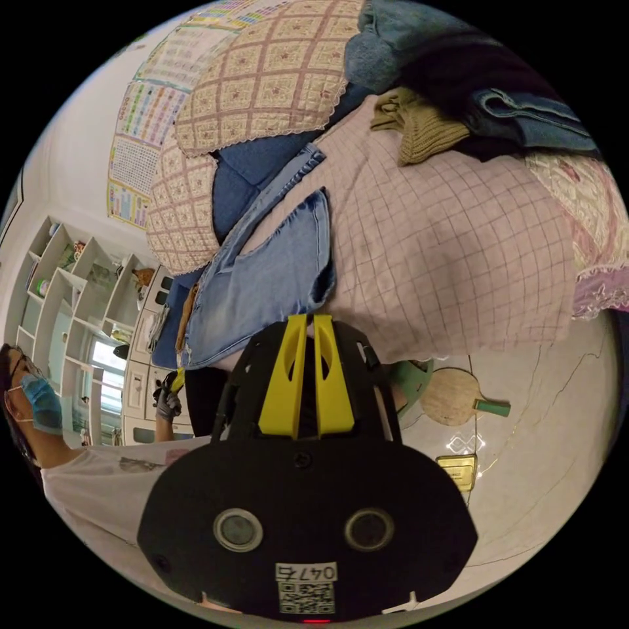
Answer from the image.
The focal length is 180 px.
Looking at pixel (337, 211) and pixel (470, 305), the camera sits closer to pixel (470, 305).
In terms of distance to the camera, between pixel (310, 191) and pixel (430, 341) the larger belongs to pixel (310, 191).
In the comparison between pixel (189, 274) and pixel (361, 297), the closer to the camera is pixel (361, 297).
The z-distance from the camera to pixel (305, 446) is 4.8 cm.
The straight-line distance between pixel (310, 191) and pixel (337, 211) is 12.1 cm.
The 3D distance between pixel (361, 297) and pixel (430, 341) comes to 8.4 cm.
